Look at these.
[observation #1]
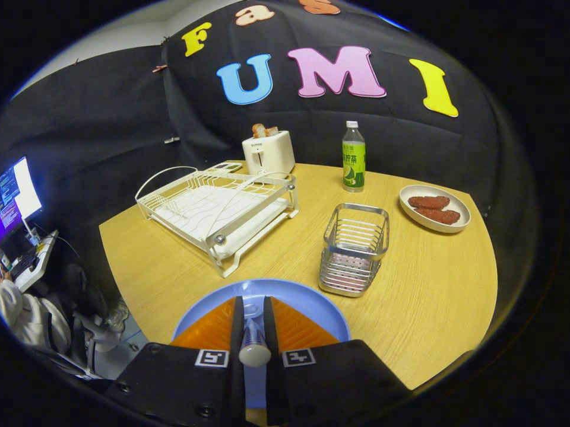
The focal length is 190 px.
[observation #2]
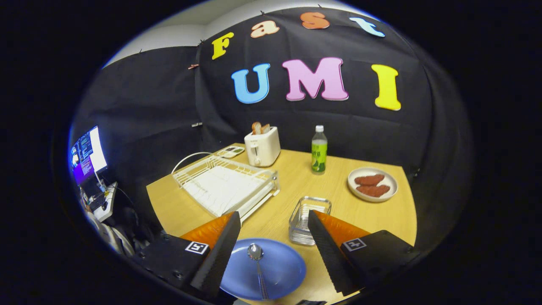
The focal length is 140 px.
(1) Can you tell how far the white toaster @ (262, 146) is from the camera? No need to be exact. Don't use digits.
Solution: twenty-three inches
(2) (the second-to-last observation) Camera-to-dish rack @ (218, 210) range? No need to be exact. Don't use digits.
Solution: nineteen inches
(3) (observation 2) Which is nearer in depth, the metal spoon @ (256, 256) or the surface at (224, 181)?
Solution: the metal spoon @ (256, 256)
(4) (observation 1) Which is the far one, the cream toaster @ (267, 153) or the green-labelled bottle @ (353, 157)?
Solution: the cream toaster
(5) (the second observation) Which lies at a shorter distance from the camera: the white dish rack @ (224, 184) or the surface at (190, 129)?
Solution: the white dish rack @ (224, 184)
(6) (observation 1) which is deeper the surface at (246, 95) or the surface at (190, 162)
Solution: the surface at (190, 162)
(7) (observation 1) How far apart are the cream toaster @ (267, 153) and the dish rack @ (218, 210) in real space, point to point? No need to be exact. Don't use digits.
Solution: nine inches
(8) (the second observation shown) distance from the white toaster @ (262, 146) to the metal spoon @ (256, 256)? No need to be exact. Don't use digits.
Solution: nineteen inches
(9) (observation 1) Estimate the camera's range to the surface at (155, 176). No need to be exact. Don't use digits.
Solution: thirty-seven inches
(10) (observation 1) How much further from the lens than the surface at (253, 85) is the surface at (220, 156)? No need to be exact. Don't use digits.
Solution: thirteen inches
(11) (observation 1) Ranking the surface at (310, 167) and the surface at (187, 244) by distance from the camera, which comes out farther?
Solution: the surface at (310, 167)
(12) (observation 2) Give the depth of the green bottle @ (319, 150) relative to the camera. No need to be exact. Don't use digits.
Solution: nineteen inches
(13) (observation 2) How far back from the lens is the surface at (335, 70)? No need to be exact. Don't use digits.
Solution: twenty-one inches
